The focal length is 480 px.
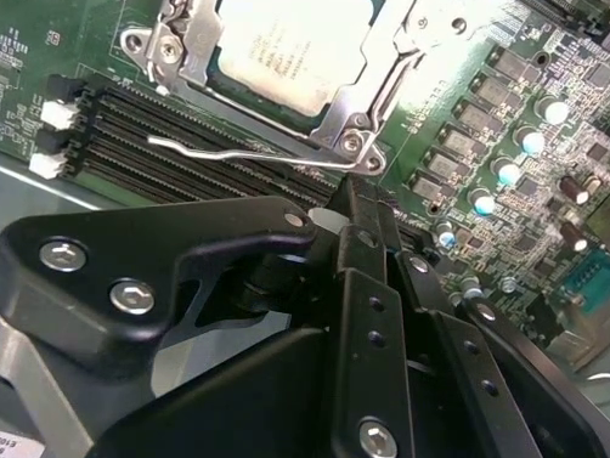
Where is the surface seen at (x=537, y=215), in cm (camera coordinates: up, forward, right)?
(0.5, 19.1, 9.5)

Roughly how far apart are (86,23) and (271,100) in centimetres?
6.6

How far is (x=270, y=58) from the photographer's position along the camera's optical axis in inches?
6.26

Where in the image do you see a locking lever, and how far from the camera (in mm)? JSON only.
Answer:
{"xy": [220, 152], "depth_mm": 181}

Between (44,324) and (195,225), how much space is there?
0.032 meters

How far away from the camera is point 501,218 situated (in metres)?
0.193

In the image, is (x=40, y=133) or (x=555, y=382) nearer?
(x=555, y=382)

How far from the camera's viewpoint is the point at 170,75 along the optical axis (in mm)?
167

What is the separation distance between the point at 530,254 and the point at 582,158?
1.77 inches

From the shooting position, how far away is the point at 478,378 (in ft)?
0.269

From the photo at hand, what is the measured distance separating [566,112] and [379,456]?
14.8cm

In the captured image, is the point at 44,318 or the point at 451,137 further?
the point at 451,137

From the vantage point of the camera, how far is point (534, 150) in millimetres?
169

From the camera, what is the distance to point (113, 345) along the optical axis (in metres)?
0.066

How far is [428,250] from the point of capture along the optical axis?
0.623 feet

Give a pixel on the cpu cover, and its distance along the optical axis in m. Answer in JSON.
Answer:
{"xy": [394, 67], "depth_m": 0.161}

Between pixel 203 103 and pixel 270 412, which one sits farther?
pixel 203 103

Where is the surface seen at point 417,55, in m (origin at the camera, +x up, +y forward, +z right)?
(0.058, 0.159, 0.037)

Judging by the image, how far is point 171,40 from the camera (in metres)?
0.160
